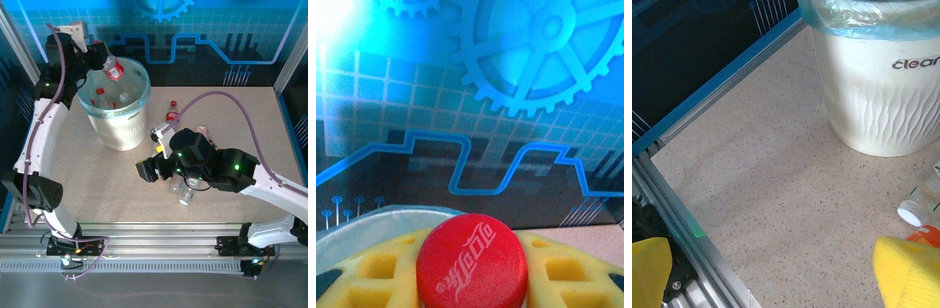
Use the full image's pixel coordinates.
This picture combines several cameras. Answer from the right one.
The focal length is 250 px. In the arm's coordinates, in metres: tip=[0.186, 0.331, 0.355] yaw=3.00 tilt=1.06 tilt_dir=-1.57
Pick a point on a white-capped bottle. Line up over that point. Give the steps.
White-capped bottle: pixel (939, 180)
Spot straight below the gripper: (827, 301)
Error right in the image ≈ 0.185 m
Error up in the image ≈ 0.149 m
Image right, in the arm's axes = (cos(yaw), sin(yaw)) = (cos(3.00), sin(3.00)) = (-0.990, 0.141)
Image up, in the arm's axes = (-sin(yaw), cos(yaw)) = (-0.141, -0.990)
Move = error right · image right + error up · image up = 0.185 · (-0.990, 0.141) + 0.149 · (-0.141, -0.990) = (-0.204, -0.121) m
Target = tip + move = (0.186, 0.331) + (-0.204, -0.121) = (-0.018, 0.210) m
Distance to move = √((-0.204)² + (-0.121)²) = 0.237 m
Lined up before moving (within 0.02 m)? 0.237 ≥ 0.02, so no
